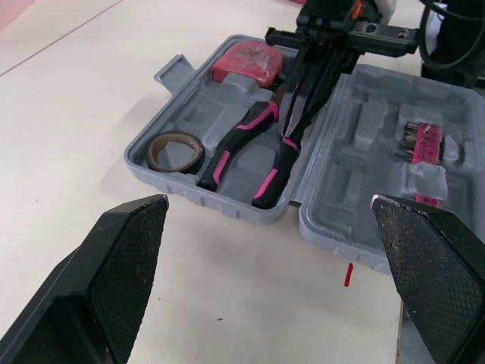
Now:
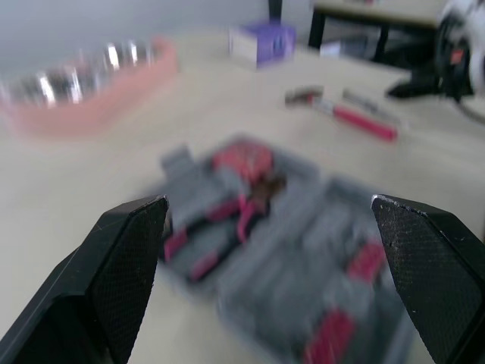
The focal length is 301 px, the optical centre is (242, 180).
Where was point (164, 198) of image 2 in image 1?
on the gripper
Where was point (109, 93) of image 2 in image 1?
out of view
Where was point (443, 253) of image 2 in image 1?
on the gripper
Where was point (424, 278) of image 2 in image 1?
on the gripper
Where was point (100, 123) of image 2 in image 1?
out of view
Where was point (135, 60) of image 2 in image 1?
out of view
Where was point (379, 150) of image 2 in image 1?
hidden
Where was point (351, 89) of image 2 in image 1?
out of view
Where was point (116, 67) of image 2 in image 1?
out of view
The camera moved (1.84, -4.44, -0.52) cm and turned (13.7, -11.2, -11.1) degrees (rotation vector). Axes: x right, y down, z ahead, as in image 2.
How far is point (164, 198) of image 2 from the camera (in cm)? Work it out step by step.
Same point in image 1: it moves with the camera, so can't triangulate
Depth by eye ≈ 9.8 cm
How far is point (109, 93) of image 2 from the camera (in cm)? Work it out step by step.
Same point in image 1: out of view, so can't triangulate
Depth by eye ≈ 42.7 cm
